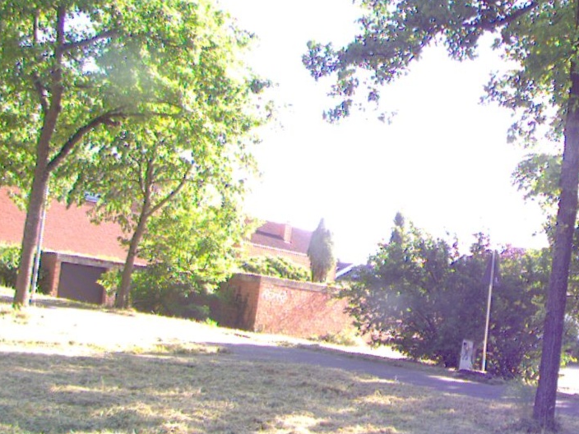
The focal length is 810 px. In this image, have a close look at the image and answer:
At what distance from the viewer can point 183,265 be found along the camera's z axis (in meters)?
33.9

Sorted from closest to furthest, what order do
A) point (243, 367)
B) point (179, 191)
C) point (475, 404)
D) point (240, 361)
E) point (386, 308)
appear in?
point (475, 404), point (243, 367), point (240, 361), point (386, 308), point (179, 191)

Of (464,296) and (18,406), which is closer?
(18,406)

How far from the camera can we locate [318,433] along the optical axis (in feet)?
26.6

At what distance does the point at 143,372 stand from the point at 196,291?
19.7 m

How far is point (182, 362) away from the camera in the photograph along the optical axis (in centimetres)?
1424

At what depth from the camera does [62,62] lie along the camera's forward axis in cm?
1891

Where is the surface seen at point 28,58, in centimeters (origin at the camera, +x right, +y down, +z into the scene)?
(-485, -286, 1787)

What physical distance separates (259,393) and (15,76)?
12417mm

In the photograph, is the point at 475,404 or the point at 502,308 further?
the point at 502,308

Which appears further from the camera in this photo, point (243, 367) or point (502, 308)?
point (502, 308)

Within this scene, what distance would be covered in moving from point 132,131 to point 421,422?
1586cm

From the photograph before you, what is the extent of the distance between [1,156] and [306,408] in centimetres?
1556

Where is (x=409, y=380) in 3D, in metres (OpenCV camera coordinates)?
(2.42, 3.23, 16.44)

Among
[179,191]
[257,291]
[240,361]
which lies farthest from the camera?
[257,291]

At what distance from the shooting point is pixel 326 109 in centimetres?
1168

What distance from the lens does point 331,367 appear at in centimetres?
1792

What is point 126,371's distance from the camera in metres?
12.3

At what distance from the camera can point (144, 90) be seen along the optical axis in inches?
706

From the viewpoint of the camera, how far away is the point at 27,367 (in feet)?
37.0

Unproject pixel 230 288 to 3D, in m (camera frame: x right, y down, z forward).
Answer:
(-2.16, 2.71, 32.92)

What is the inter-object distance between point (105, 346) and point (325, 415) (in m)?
7.75

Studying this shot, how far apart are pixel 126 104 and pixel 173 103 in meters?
1.36
